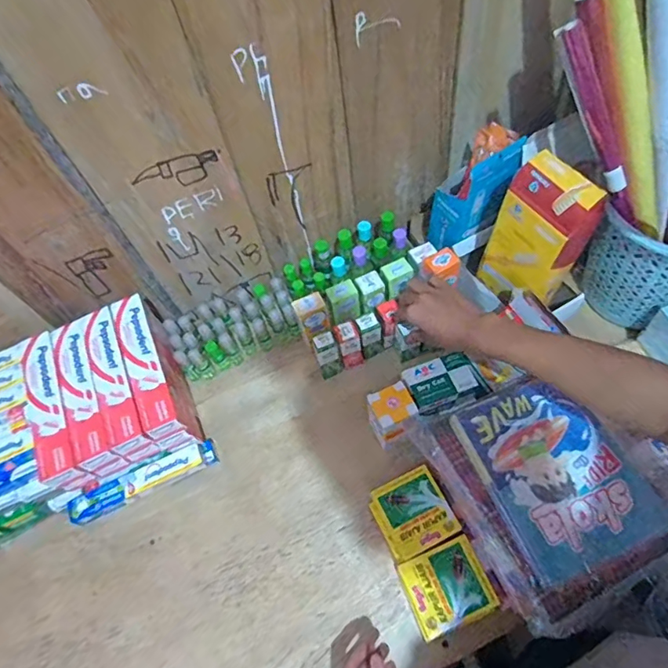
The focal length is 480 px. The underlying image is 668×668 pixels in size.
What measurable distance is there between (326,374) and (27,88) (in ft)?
1.696

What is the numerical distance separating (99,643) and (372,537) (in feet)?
1.256

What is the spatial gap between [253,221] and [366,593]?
566 millimetres

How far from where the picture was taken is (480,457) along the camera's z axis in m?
0.574

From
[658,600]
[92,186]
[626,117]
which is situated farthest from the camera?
[92,186]

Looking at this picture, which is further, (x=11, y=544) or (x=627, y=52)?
(x=11, y=544)

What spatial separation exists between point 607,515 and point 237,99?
26.27 inches

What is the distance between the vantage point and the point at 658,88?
537mm

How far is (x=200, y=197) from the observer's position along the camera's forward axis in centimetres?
70.2

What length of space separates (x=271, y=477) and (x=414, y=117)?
59.2cm

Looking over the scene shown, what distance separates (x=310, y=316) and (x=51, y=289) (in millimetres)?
384

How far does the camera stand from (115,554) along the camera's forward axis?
0.685m

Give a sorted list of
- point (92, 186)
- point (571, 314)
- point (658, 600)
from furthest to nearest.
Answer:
point (571, 314), point (92, 186), point (658, 600)

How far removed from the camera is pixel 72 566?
67.8 centimetres

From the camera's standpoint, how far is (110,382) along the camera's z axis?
66.1cm

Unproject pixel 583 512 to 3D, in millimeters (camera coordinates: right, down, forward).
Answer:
(283, 202, 533)

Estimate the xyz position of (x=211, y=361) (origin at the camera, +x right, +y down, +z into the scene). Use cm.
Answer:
(-20.1, 4.6, 79.5)

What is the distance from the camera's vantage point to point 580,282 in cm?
80.0

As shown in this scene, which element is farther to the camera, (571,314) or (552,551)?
(571,314)

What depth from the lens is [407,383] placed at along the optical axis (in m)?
0.660

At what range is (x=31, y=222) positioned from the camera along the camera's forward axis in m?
0.640

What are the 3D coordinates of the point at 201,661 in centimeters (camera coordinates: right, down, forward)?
(-16.8, 41.4, 60.6)
